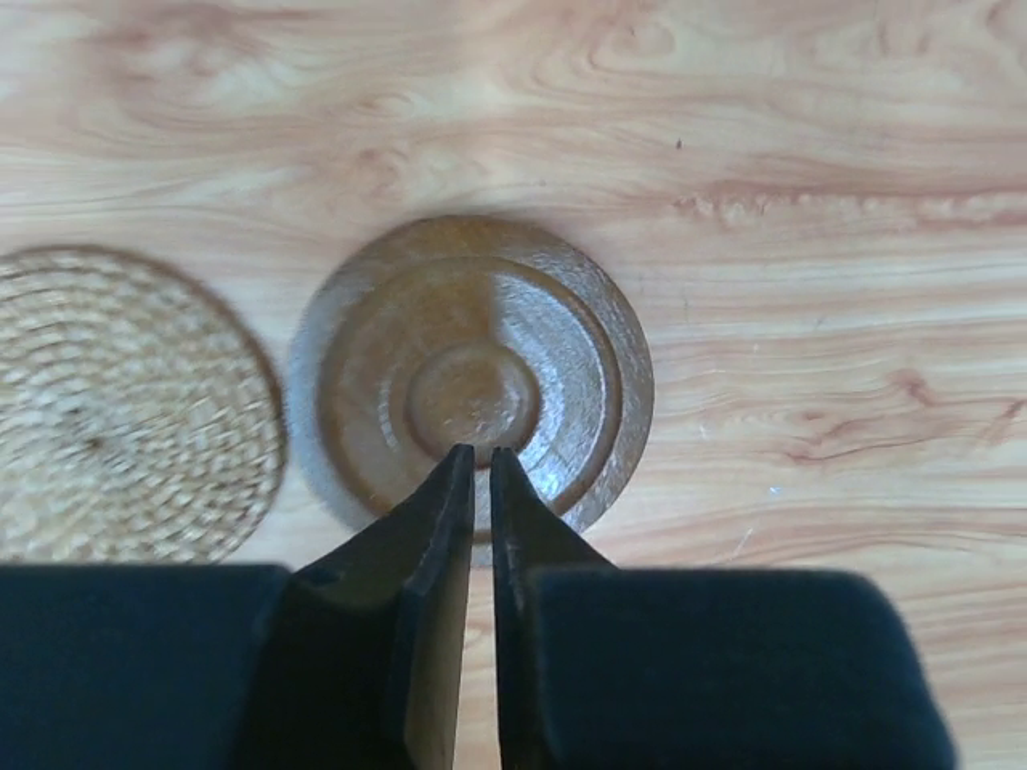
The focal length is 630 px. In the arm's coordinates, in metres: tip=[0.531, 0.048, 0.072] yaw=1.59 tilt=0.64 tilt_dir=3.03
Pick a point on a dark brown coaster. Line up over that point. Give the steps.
Dark brown coaster: pixel (466, 329)
Going straight down, the gripper lands at: (474, 412)
Gap right in the picture ≈ -0.003 m
Gap up in the picture ≈ 0.025 m
Picture right, in the arm's axes = (cos(yaw), sin(yaw)) = (cos(1.59), sin(1.59)) = (-0.019, 1.000)
Picture up, in the arm's axes = (-sin(yaw), cos(yaw)) = (-1.000, -0.019)
Move = gap right × picture right + gap up × picture up = -0.003 × (-0.019, 1.000) + 0.025 × (-1.000, -0.019) = (-0.025, -0.003) m
Goal = tip + move = (0.531, 0.048) + (-0.025, -0.003) = (0.506, 0.045) m
Distance to move = √((-0.025)² + (-0.003)²) = 0.025 m
Lined up before moving (within 0.02 m)? 0.025 ≥ 0.02, so no
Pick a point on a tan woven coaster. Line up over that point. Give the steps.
Tan woven coaster: pixel (145, 440)
Going straight down, the gripper lands at: (474, 412)
Gap right in the picture ≈ -0.098 m
Gap up in the picture ≈ -0.006 m
Picture right, in the arm's axes = (cos(yaw), sin(yaw)) = (cos(1.59), sin(1.59)) = (-0.019, 1.000)
Picture up, in the arm's axes = (-sin(yaw), cos(yaw)) = (-1.000, -0.019)
Move = gap right × picture right + gap up × picture up = -0.098 × (-0.019, 1.000) + (-0.006) × (-1.000, -0.019) = (0.008, -0.098) m
Goal = tip + move = (0.531, 0.048) + (0.008, -0.098) = (0.539, -0.050) m
Distance to move = √(0.008² + (-0.098)²) = 0.098 m
Lined up before moving (within 0.02 m)? 0.098 ≥ 0.02, so no
